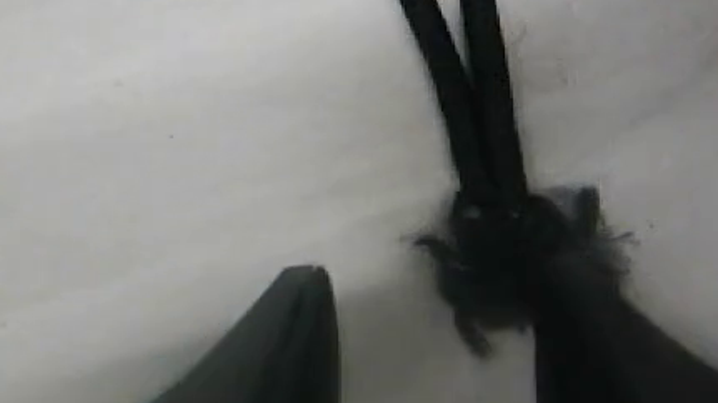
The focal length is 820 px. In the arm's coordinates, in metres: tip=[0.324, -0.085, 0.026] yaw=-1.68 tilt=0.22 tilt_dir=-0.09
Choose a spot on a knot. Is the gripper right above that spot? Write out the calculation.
Knot: pixel (498, 253)
Spot straight below the gripper: (439, 263)
Offset right in the picture ~ 0.013 m
Offset up in the picture ~ 0.002 m
Picture right, in the arm's axes = (cos(yaw), sin(yaw)) = (cos(-1.68), sin(-1.68)) = (-0.109, -0.994)
Picture up, in the arm's axes = (-sin(yaw), cos(yaw)) = (0.994, -0.109)
Move = offset right * picture right + offset up * picture up = 0.013 * (-0.109, -0.994) + 0.002 * (0.994, -0.109) = (0.001, -0.013) m
New position = tip + move = (0.324, -0.085) + (0.001, -0.013) = (0.325, -0.098) m
Length of the move = sqrt(0.001**2 + (-0.013)**2) = 0.013 m
Lined up (within 0.02 m)? 0.013 < 0.02, so yes
